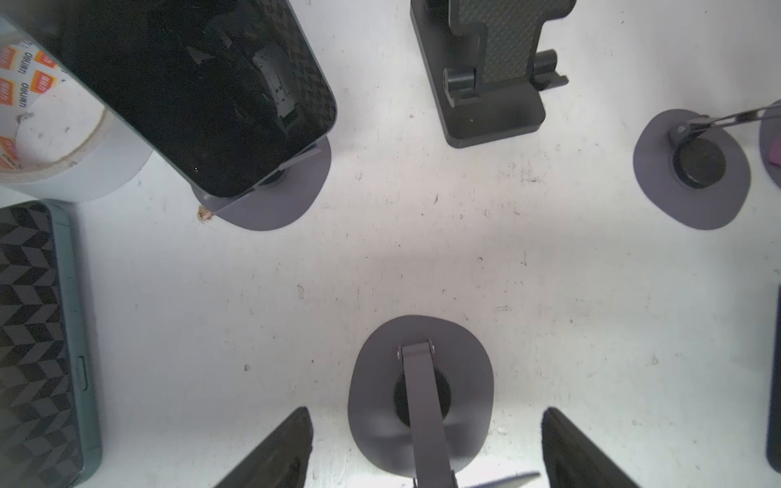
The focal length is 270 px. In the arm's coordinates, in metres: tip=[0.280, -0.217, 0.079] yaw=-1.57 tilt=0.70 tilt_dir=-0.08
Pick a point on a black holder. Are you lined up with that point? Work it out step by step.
Black holder: pixel (489, 72)
Going straight down, the gripper lands at: (411, 396)
Error right in the image: about 0.045 m
Error up in the image: about 0.170 m
Image right, in the arm's axes = (cos(yaw), sin(yaw)) = (cos(-1.57), sin(-1.57)) = (0.001, -1.000)
Image up, in the arm's axes = (-sin(yaw), cos(yaw)) = (1.000, 0.001)
Move = error right * image right + error up * image up = 0.045 * (0.001, -1.000) + 0.170 * (1.000, 0.001) = (0.170, -0.045) m
Target = tip + move = (0.280, -0.217) + (0.170, -0.045) = (0.450, -0.262) m
Length of the move = sqrt(0.170^2 + (-0.045)^2) = 0.176 m
Lined up (within 0.02 m)? 0.176 >= 0.02, so no
